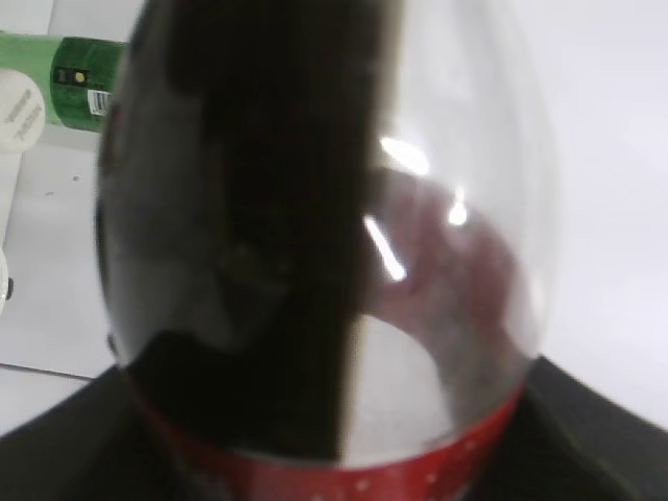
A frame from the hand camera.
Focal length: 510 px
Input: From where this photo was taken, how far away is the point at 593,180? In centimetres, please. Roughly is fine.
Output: I'd say 43 cm.
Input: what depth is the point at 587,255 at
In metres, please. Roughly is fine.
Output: Around 0.44 m.
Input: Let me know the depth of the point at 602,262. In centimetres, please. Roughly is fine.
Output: Approximately 44 cm.
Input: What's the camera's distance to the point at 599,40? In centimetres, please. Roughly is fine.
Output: 42 cm, roughly.
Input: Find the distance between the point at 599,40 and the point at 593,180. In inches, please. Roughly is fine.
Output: I'd say 4 in.
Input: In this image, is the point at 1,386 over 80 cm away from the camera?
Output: No.
